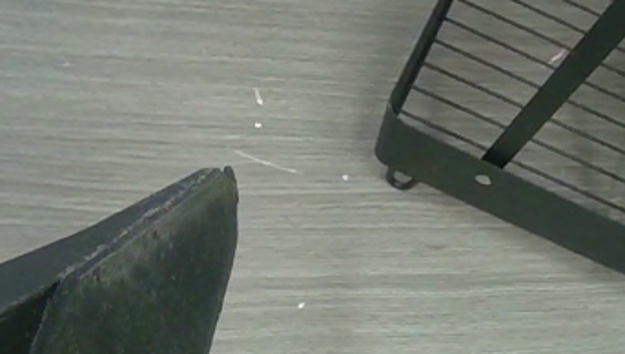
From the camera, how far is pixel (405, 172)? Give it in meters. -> 0.415 meters or so.
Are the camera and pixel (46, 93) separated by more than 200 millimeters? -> Yes.
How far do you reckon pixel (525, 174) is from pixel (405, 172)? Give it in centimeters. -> That's roughly 8.1 centimeters.
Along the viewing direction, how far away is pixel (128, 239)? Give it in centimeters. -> About 11.2 centimeters.
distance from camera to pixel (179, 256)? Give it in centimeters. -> It's roughly 12.9 centimeters from the lens.
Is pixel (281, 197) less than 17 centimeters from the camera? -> No.
